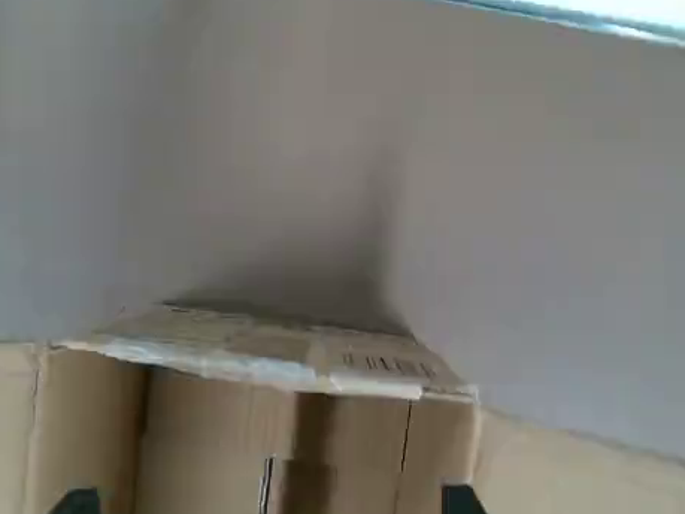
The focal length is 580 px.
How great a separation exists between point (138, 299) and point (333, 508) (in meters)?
0.247

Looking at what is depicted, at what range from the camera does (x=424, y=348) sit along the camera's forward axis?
0.440 m

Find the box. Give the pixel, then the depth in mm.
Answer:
(263, 481), 486 mm

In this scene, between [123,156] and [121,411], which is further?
[123,156]

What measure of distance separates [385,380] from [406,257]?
0.202 m

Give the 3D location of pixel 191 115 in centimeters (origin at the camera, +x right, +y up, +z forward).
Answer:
(-12.7, 11.8, 48.5)

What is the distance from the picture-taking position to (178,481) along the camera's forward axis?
483 millimetres

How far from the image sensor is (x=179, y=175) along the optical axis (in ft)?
1.591

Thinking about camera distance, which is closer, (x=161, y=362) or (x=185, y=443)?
(x=161, y=362)

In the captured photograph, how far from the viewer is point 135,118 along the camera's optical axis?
484 mm

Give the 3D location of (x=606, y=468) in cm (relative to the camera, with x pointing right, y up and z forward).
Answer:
(11.7, -9.4, 25.8)

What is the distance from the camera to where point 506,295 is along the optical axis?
1.619 ft

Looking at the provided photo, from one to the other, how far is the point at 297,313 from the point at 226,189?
121 mm

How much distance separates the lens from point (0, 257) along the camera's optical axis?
1.573 feet

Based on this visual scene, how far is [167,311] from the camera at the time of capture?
45.5cm

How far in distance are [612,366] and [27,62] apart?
558 millimetres

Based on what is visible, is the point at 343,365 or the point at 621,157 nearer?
the point at 343,365

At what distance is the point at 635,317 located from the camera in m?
0.496
